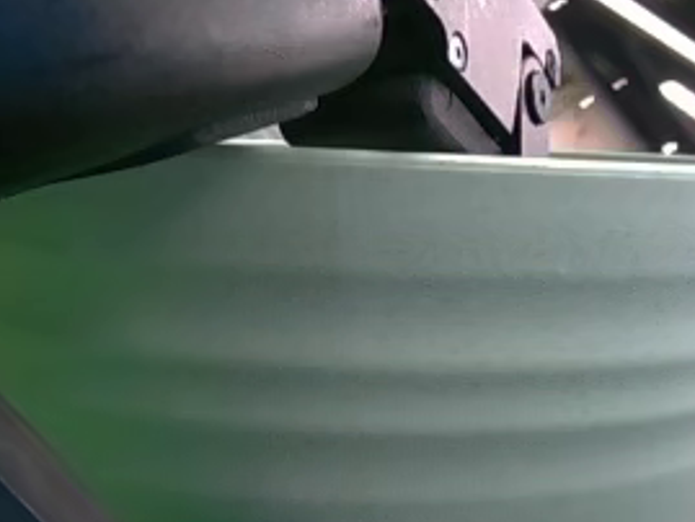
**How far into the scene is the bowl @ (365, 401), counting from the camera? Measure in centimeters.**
9.1 centimeters

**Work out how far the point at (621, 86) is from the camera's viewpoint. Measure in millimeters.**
5944 millimeters

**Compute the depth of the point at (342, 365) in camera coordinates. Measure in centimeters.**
8.9 centimeters

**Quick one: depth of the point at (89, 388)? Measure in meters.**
0.094 meters

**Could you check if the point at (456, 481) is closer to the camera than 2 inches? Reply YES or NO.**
NO

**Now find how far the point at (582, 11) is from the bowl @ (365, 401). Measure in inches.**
243.0 inches

